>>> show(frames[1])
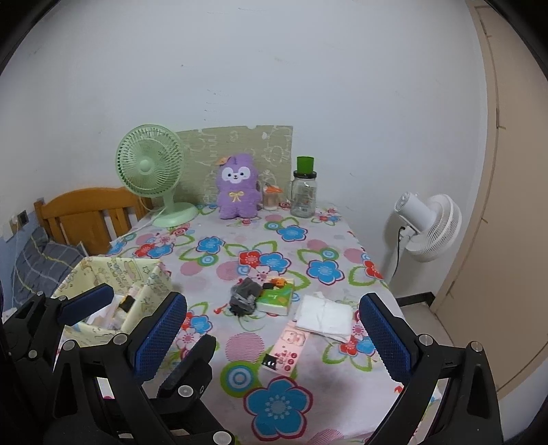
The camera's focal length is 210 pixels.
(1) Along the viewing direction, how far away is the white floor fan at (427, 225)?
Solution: ~24.5 inches
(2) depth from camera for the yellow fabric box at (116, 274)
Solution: ~11.9 inches
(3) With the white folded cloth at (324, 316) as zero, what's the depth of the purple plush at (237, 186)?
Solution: ~13.1 inches
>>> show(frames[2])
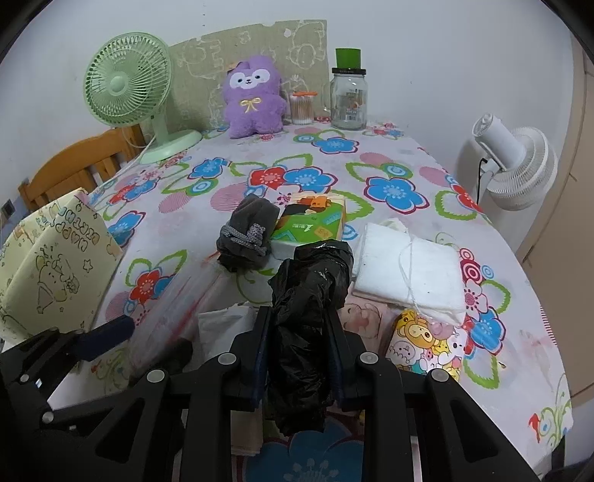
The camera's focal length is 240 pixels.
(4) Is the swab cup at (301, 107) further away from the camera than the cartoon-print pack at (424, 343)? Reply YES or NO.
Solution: YES
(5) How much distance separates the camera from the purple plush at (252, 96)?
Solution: ~16.7 inches
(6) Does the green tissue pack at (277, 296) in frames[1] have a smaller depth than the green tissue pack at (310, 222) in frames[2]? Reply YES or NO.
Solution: NO
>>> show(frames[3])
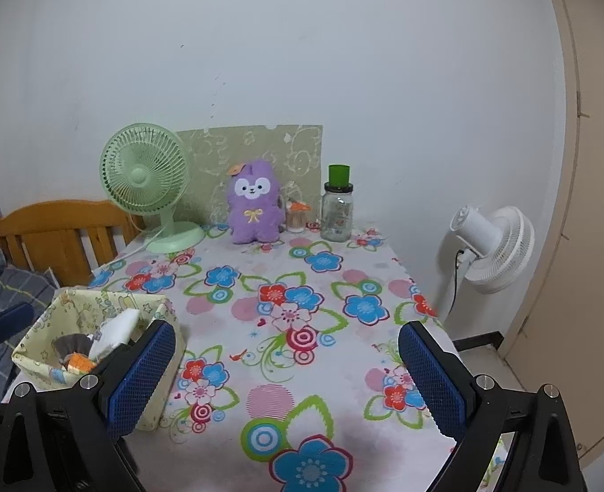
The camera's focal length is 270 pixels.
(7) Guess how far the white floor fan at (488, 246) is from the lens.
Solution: ~26.5 inches
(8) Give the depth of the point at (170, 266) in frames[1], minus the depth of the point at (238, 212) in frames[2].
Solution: 10.4 inches
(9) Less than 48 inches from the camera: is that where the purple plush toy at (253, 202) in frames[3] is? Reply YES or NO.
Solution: YES
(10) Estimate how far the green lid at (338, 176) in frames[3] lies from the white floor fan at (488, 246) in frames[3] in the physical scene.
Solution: ~19.4 inches
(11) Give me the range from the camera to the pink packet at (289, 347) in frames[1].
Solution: ~10.5 inches
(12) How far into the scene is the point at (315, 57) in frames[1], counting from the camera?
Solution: ~20.3 inches
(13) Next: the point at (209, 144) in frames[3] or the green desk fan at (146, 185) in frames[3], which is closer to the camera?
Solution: The green desk fan at (146, 185) in frames[3]
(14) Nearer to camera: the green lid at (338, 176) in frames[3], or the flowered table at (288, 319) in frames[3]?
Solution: The flowered table
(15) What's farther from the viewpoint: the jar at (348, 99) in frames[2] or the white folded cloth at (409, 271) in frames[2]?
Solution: The jar
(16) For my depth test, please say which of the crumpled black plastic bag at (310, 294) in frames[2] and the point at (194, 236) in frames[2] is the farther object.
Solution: The point at (194, 236) in frames[2]
